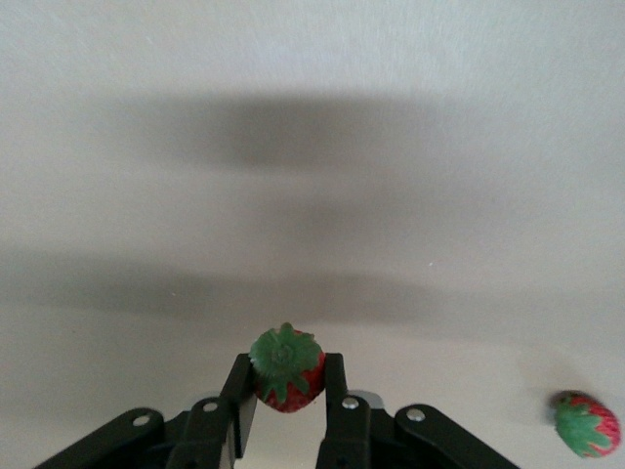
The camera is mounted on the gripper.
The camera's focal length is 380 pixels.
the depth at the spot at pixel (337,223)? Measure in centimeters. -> 19.7 centimeters from the camera.
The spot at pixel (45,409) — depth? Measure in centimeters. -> The spot at pixel (45,409) sits about 27.7 centimeters away.
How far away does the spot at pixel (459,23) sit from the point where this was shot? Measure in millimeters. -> Its depth is about 158 millimeters.
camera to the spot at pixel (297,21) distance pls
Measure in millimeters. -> Maybe 163 millimeters.
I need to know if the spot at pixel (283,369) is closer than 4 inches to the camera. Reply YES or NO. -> NO
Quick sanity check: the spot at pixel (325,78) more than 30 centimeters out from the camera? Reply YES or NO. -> NO
